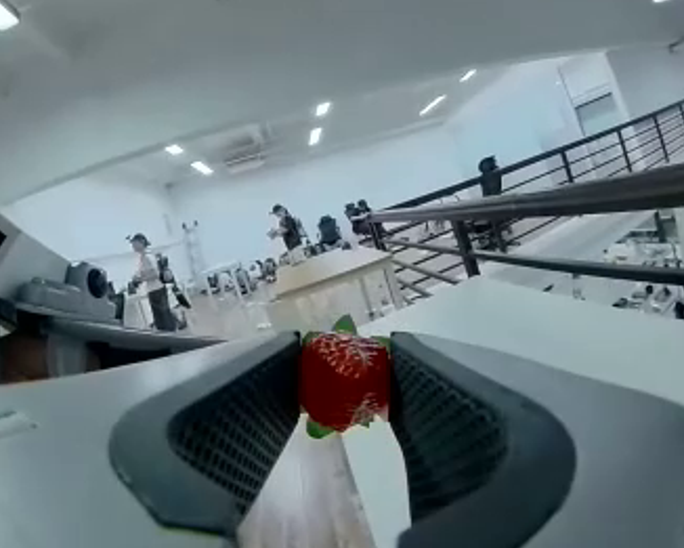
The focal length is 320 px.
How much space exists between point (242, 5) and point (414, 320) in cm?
300.3

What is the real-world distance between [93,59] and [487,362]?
3593 mm

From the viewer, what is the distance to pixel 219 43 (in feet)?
7.200

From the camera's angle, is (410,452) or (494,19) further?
(494,19)

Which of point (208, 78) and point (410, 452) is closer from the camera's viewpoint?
point (410, 452)

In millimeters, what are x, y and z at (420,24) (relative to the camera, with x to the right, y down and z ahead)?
(806, -2435, 2413)

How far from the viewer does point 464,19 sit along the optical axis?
2.450 m

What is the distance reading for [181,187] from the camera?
17.623 feet

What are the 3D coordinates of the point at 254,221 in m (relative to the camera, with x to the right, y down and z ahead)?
(-1.643, -0.938, 5.771)

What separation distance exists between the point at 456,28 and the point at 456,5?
11.00 inches

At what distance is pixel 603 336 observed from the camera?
53.0cm

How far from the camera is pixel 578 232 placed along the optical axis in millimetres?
3014

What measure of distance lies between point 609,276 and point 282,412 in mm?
927

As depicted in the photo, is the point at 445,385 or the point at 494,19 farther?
the point at 494,19

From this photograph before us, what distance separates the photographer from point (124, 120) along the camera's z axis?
2.245m

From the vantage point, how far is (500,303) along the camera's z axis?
86.2 cm

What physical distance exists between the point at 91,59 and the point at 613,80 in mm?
6833

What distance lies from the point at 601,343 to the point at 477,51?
10.999ft

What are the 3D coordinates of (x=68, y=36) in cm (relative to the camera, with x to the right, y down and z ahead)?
(-266.8, -199.9, 183.5)

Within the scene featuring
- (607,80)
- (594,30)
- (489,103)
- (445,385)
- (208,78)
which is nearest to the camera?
(445,385)

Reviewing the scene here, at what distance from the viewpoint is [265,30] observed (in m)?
2.225

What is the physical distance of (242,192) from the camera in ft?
18.067

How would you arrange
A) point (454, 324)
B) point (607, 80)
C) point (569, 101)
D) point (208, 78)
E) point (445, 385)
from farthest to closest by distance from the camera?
point (569, 101) > point (607, 80) > point (208, 78) > point (454, 324) > point (445, 385)
